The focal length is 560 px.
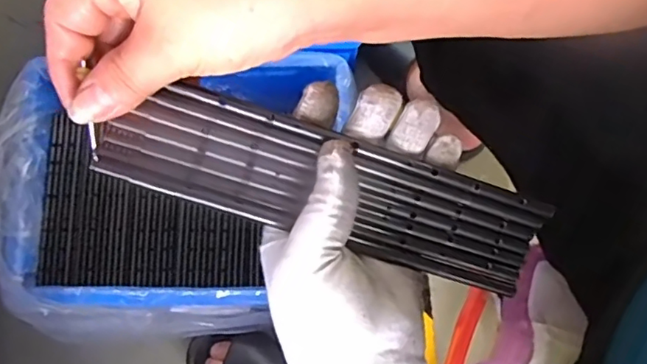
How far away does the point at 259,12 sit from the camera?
22.4 cm

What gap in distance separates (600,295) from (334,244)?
29.9cm

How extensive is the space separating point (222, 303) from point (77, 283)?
0.19 meters

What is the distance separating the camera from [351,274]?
0.25m

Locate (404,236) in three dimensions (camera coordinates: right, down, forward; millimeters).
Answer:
(42, 28, 292)

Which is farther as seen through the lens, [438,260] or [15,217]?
[15,217]

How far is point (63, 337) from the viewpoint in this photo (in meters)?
0.70

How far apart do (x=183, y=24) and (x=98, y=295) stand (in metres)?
0.52

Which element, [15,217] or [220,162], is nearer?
[220,162]

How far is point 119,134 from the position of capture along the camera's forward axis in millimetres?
262

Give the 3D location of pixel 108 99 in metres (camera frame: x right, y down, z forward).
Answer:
(-0.094, -0.036, 0.247)

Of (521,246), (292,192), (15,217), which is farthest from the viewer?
(15,217)

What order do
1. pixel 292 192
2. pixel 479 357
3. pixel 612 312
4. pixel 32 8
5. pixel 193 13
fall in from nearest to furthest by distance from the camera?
pixel 193 13 → pixel 292 192 → pixel 612 312 → pixel 479 357 → pixel 32 8

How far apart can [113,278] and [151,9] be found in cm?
55.6

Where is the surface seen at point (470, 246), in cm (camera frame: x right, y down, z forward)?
(7.9, 3.5, 30.1)

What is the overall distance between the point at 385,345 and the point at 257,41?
0.14 meters

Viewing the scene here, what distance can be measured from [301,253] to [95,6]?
0.445 ft

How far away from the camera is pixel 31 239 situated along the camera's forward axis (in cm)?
67.7

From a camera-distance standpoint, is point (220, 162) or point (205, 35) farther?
point (220, 162)

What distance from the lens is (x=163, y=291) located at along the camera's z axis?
2.183 ft

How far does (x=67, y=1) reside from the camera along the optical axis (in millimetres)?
235

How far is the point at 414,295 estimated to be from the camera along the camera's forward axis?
27.8 cm

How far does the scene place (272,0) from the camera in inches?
8.78
